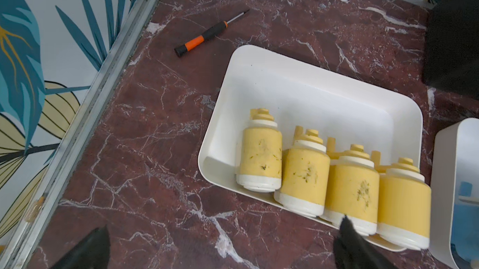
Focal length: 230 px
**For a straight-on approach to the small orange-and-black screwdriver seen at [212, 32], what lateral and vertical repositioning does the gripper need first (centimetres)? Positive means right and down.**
-1.2, -1.8

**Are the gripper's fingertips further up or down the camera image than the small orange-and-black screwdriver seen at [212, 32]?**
down

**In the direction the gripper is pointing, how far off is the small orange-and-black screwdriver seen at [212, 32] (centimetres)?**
32.0

